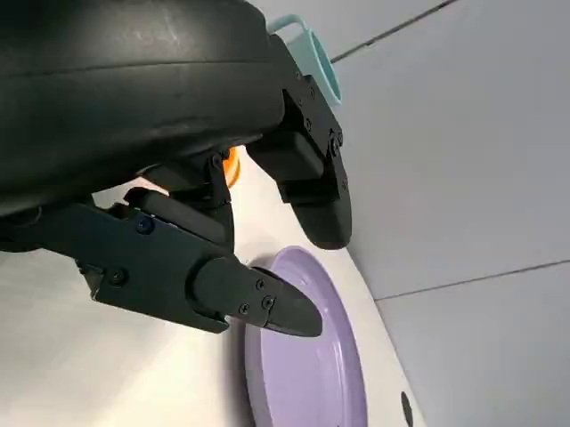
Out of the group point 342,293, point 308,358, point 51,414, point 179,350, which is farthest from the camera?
point 342,293

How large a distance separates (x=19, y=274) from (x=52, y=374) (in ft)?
0.134

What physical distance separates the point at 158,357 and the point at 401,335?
1.603ft

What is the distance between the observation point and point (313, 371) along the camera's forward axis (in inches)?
12.28

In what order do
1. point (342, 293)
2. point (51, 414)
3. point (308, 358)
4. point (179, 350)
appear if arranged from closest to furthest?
1. point (51, 414)
2. point (179, 350)
3. point (308, 358)
4. point (342, 293)

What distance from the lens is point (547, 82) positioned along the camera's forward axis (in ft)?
1.392

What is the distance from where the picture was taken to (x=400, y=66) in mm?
477

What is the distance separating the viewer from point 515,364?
1.677 ft

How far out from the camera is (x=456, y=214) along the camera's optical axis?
19.54 inches

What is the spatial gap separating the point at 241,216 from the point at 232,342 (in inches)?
4.26

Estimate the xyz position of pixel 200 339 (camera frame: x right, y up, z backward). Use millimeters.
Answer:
(-53, -74, -207)

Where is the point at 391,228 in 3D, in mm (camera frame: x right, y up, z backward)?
(155, -20, -537)

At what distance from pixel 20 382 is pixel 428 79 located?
0.509m

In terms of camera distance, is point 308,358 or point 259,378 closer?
point 259,378

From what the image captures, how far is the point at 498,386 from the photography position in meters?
0.528

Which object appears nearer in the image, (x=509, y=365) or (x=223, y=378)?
(x=223, y=378)

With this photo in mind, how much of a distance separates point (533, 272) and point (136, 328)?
0.510m

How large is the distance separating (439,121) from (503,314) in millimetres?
294

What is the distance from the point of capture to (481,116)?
1.504ft

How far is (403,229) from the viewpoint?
0.530 metres

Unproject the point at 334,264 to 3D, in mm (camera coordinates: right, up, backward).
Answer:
(60, -67, -474)

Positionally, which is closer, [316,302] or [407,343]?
[316,302]

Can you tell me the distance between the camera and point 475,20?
436 mm
